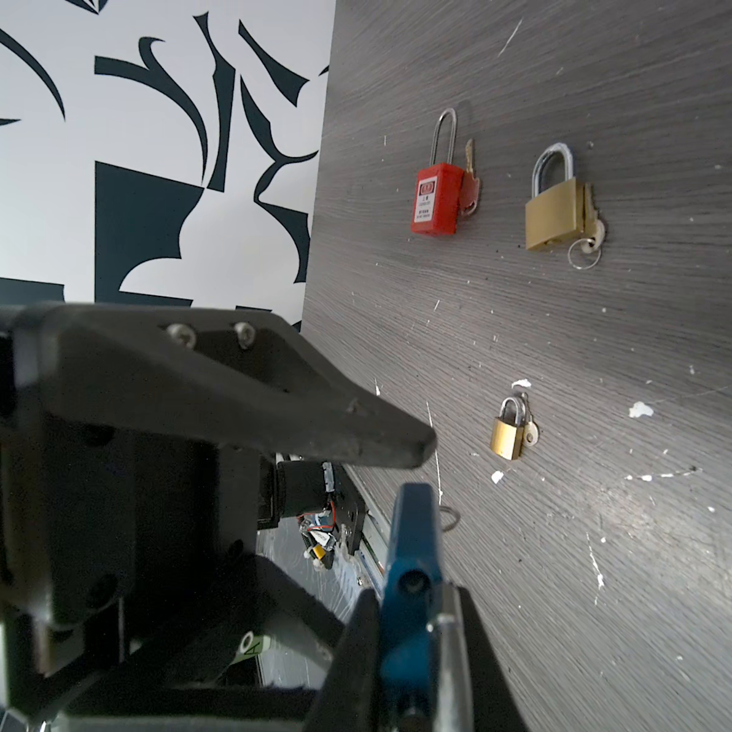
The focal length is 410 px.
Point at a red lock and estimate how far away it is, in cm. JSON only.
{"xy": [437, 185], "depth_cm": 30.9}
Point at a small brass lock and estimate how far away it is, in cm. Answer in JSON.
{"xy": [507, 428], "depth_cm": 25.2}
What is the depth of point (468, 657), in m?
0.070
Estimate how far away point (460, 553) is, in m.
0.302
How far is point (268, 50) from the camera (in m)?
0.626
